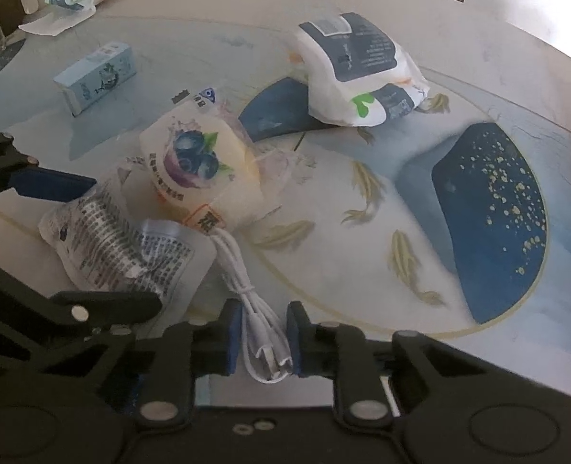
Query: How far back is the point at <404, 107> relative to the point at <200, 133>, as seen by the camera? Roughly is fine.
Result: 0.07 metres behind.
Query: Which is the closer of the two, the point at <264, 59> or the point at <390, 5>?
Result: The point at <264, 59> is the nearer one.
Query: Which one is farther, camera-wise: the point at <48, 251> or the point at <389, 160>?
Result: Probably the point at <389, 160>.
